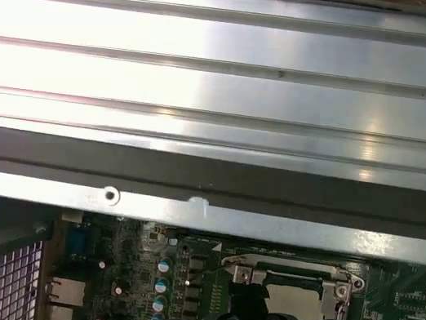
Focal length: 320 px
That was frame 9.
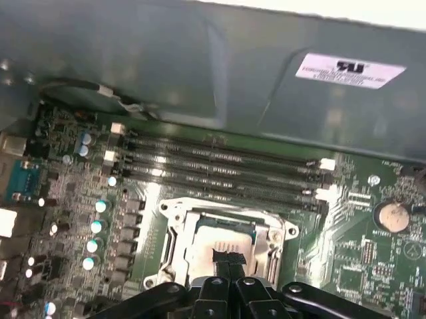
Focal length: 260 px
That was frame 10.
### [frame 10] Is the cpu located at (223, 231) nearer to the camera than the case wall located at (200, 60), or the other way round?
case wall

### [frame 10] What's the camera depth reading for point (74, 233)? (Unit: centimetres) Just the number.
20

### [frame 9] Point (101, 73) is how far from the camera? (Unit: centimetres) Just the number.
26

